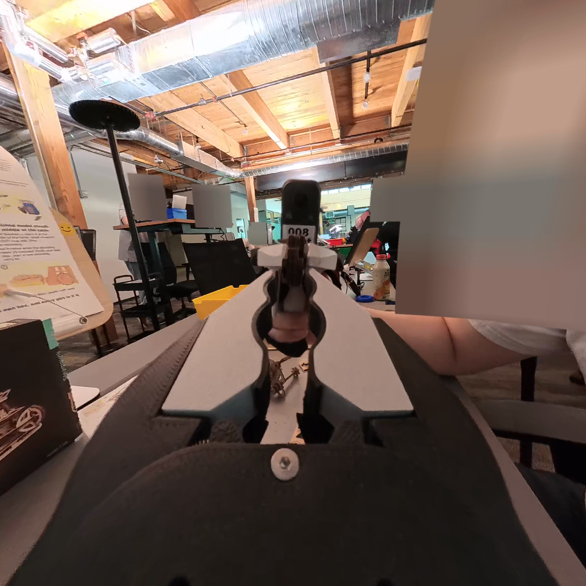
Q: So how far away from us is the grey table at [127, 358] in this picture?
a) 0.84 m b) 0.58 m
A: b
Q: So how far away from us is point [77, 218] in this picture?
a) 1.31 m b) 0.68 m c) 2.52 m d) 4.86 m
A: c
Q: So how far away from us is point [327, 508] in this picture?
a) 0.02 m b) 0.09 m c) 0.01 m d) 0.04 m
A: d
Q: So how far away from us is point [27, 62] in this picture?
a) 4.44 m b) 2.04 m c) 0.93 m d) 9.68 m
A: b
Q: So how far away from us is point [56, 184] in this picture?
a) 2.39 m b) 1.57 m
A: a
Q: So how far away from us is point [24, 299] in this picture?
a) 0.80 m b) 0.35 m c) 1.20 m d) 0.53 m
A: b
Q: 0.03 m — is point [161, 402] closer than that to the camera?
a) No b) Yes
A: a
